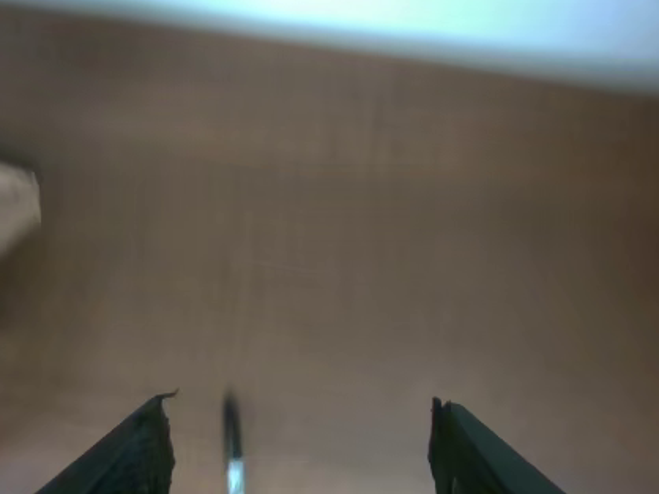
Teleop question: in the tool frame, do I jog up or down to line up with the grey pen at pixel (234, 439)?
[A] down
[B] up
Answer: [A]
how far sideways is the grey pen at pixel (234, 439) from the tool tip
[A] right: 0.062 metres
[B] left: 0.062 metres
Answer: [B]
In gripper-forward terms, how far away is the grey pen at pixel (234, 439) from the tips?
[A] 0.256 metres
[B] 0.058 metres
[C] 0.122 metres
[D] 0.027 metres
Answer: [A]
